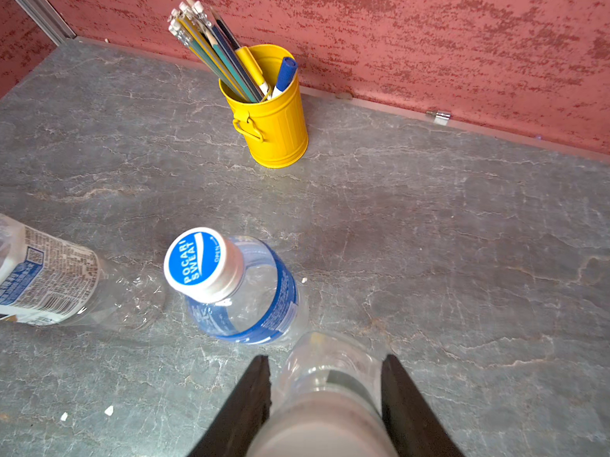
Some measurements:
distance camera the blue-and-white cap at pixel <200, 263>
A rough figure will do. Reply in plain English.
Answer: About 124 mm.
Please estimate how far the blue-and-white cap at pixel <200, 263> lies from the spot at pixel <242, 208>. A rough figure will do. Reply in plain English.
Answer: Close to 258 mm.
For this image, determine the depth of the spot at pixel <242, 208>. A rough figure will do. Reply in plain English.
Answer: I'd estimate 376 mm.
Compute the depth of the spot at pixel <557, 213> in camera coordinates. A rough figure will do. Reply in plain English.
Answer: I'd say 315 mm.
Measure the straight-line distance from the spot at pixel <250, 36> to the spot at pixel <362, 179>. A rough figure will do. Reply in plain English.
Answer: I get 299 mm.
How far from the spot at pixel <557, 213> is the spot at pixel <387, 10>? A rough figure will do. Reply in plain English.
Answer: They're about 329 mm apart.
